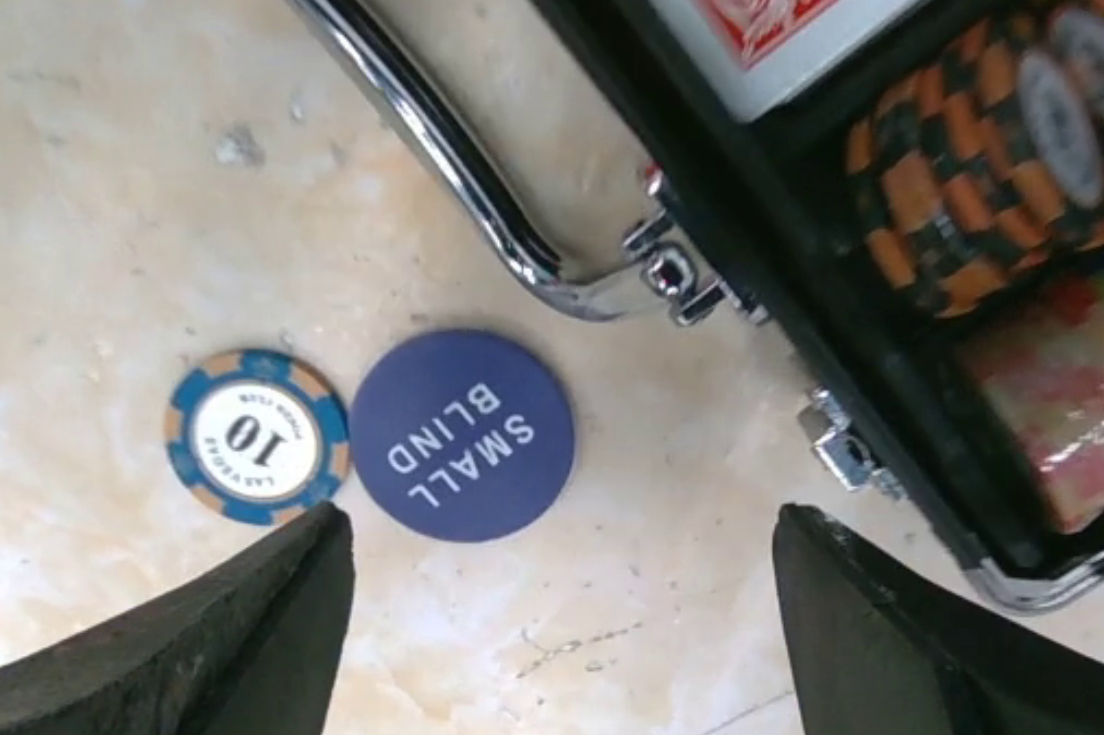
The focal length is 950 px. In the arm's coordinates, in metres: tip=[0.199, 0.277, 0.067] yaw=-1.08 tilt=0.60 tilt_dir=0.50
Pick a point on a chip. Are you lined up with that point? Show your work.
Chip: at (256, 426)
Where the gripper would land if it went straight down: (575, 421)
Gap right in the image ≈ -0.068 m
Gap up in the image ≈ -0.002 m
Image right, in the arm's axes = (cos(yaw), sin(yaw)) = (cos(-1.08), sin(-1.08)) = (0.471, -0.882)
Image up, in the arm's axes = (-sin(yaw), cos(yaw)) = (0.882, 0.471)
Move = gap right · image right + gap up · image up = -0.068 · (0.471, -0.882) + (-0.002) · (0.882, 0.471) = (-0.034, 0.059) m
Goal = tip + move = (0.199, 0.277) + (-0.034, 0.059) = (0.165, 0.336) m
Length of the move = √((-0.034)² + 0.059²) = 0.068 m
Lined up (within 0.02 m)? 0.068 ≥ 0.02, so no
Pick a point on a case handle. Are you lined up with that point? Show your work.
Case handle: at (660, 275)
Where the gripper would land if it went straight down: (575, 421)
Gap right in the image ≈ 0.015 m
Gap up in the image ≈ 0.035 m
Image right, in the arm's axes = (cos(yaw), sin(yaw)) = (cos(-1.08), sin(-1.08)) = (0.471, -0.882)
Image up, in the arm's axes = (-sin(yaw), cos(yaw)) = (0.882, 0.471)
Move = gap right · image right + gap up · image up = 0.015 · (0.471, -0.882) + 0.035 · (0.882, 0.471) = (0.038, 0.003) m
Goal = tip + move = (0.199, 0.277) + (0.038, 0.003) = (0.237, 0.280) m
Length of the move = √(0.038² + 0.003²) = 0.038 m
Lined up (within 0.02 m)? 0.038 ≥ 0.02, so no
